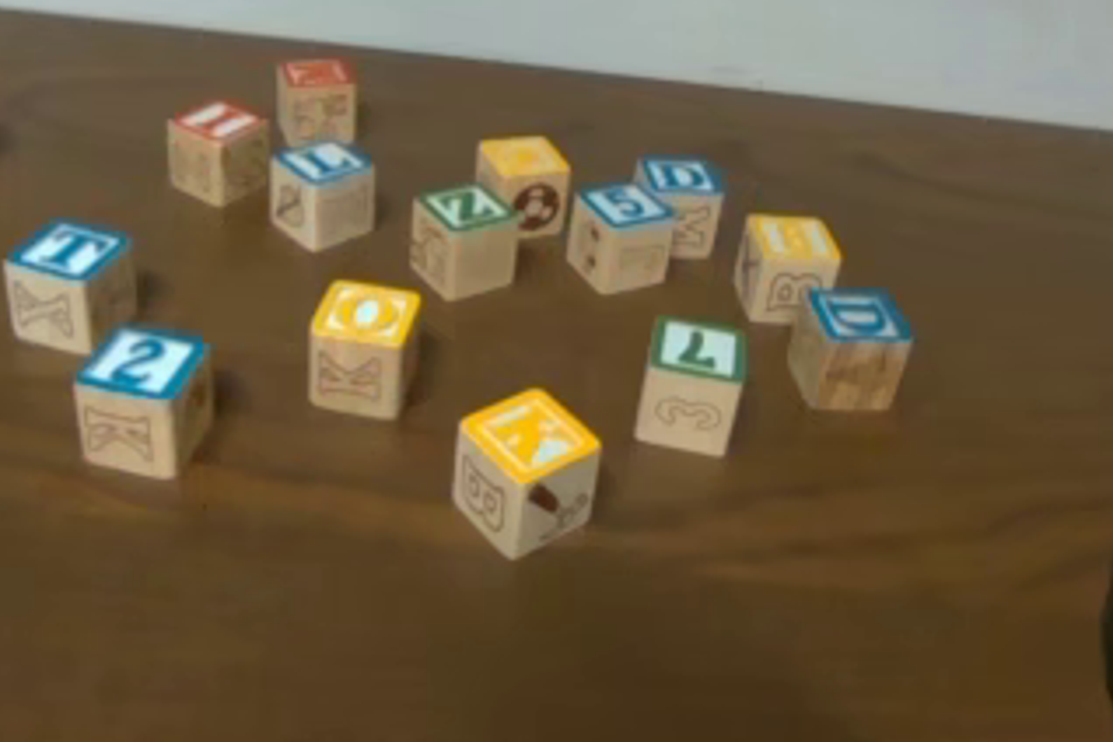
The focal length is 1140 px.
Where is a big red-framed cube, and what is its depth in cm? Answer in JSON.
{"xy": [215, 138], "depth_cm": 44.7}
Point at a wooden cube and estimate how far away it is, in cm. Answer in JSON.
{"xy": [526, 453], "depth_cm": 31.0}
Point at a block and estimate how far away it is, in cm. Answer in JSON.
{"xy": [145, 379], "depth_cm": 32.0}
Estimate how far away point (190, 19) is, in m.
0.614
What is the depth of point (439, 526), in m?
0.326
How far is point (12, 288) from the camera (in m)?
0.366
